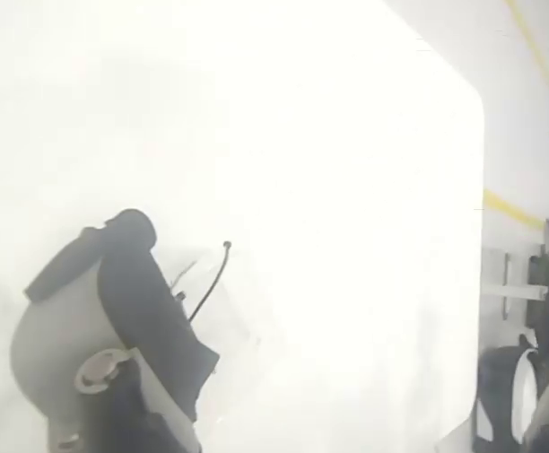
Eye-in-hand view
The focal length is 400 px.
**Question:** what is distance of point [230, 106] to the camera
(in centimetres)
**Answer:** Close to 34.2 centimetres.

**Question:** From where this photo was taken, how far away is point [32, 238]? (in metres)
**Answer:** That's 0.258 metres.

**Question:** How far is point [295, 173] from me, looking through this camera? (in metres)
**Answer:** Close to 0.386 metres.

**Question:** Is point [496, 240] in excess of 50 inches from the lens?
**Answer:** yes

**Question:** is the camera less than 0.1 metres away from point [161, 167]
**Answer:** no

